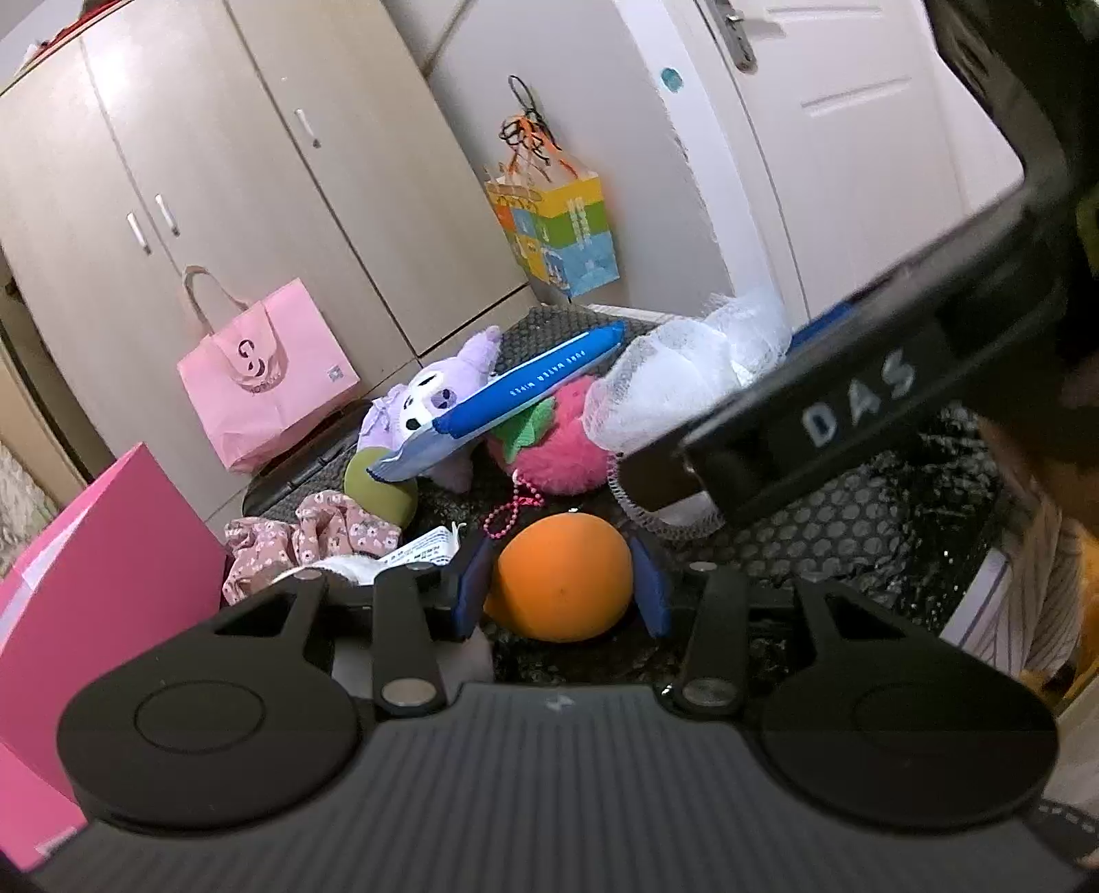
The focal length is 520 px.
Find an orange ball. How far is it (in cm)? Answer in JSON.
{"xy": [562, 584], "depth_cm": 13.0}
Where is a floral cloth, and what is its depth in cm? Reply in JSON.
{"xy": [334, 525], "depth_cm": 21.6}
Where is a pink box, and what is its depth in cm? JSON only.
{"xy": [128, 569], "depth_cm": 18.8}
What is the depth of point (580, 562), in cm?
13.2
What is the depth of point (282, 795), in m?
0.038
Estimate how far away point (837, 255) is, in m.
0.781
